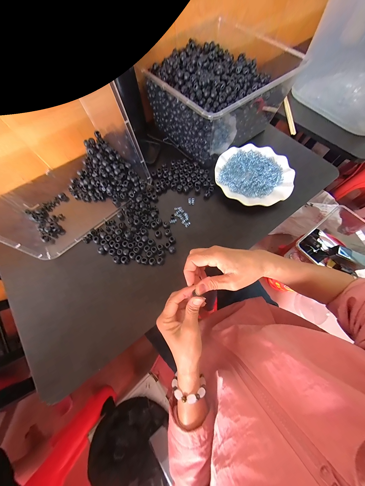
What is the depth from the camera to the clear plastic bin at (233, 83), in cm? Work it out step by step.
Opposite edges: (266, 37), (191, 159)
Real span across the line of sight ≈ 37.1 cm
Apparent span = sqrt((266 - 191)^2 + (159 - 37)^2) = 143 px
Focal length ≈ 160 px
Depth = focal length * real span / apparent span = 160 * 37.1 / 143 = 41.5 cm
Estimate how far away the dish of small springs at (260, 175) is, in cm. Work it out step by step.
Opposite edges: (214, 174), (295, 174)
Real span across the line of sight ≈ 20.4 cm
Apparent span = 295 - 214 = 81 px
Depth = focal length * real span / apparent span = 160 * 20.4 / 81 = 40.3 cm
